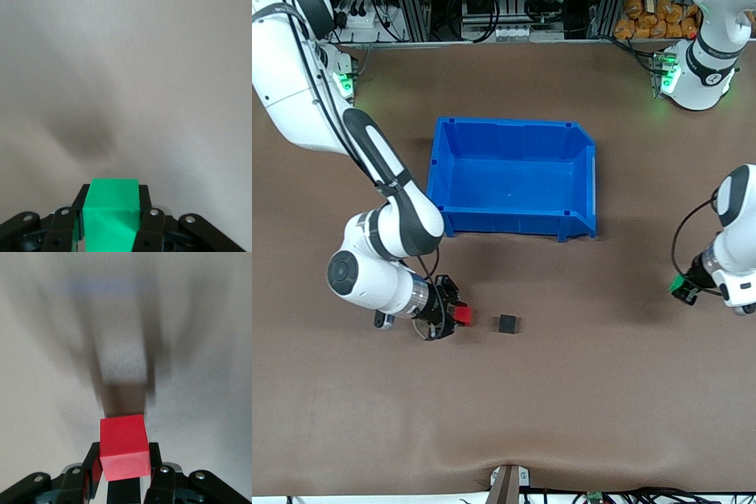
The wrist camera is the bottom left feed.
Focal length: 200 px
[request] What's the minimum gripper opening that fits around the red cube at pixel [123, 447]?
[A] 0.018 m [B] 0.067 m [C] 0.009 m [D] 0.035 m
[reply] [D] 0.035 m
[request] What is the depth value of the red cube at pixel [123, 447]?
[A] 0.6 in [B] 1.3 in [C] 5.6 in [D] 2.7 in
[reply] [C] 5.6 in
